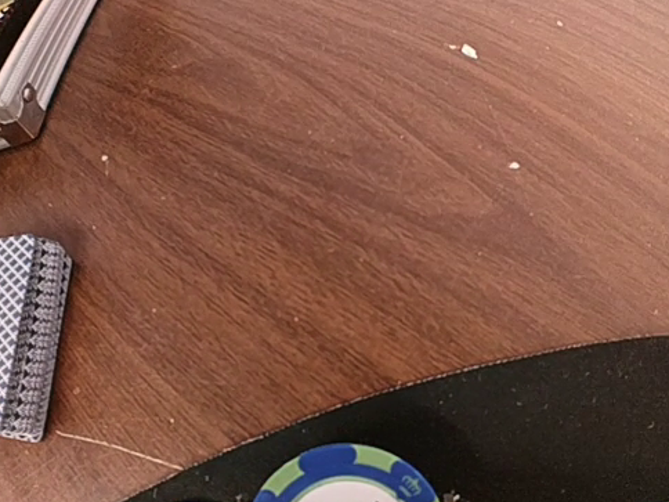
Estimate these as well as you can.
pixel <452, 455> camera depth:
10 centimeters
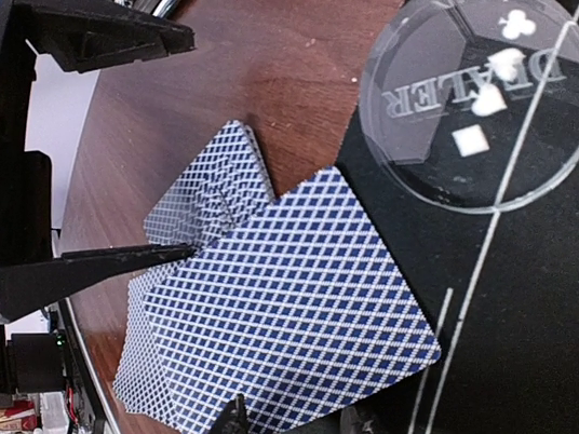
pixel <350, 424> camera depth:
8 centimeters
